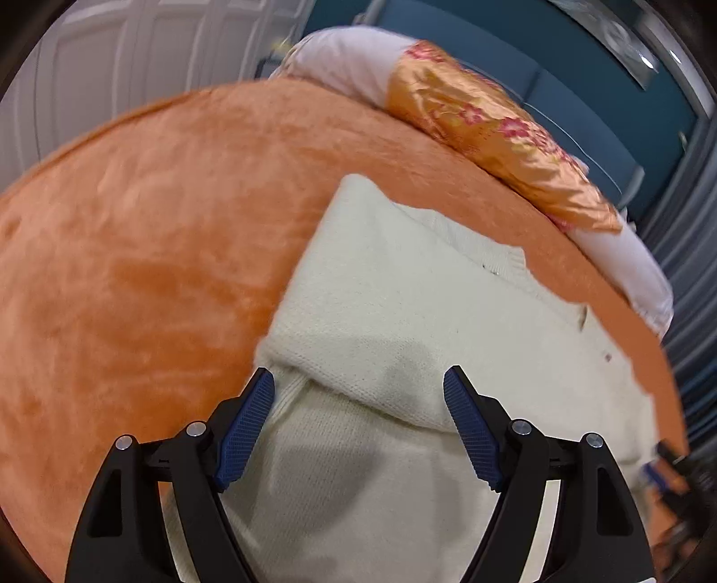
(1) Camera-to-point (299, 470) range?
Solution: Estimated at 97mm.
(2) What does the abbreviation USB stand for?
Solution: Universal Serial Bus
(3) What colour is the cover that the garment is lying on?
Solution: The cover is orange.
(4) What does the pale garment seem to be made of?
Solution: It seems to be made of a soft knitted fabric.
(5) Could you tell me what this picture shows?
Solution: A black gripper with two padded fingers is held over a pale knitted garment lying partly folded on a bed, with pillows at the far end.
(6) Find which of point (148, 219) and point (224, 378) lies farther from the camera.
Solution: Point (148, 219).
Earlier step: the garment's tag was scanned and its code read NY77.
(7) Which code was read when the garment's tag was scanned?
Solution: The code read from the tag was NY77.
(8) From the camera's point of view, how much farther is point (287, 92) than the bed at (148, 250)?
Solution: Roughly 311mm farther from the camera.
